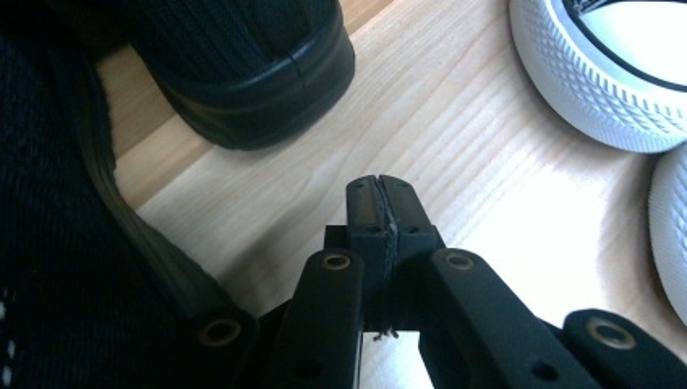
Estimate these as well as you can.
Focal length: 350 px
Q: Out of point (352,145) and point (318,99), which is closer in?
A: point (318,99)
Q: Estimate the camera's range to point (571,187). [millimetres]
A: 169
Q: How far does point (576,78) lie from the point of view of this shot? [millimetres]
A: 151
Q: How distant is point (146,75) from point (576,78)? [millimetres]
A: 207
Q: From the camera, how far is point (128,135)? [millimetres]
A: 174
Q: quick check: point (629,114) or point (146,75) closer to cam?
A: point (629,114)
Q: Find the real distance, not the image one, between point (128,135) and point (571,187). [millimetres]
A: 219
Q: Please compute the straight-line distance between point (352,145) and point (318,99). [millimetres]
A: 37
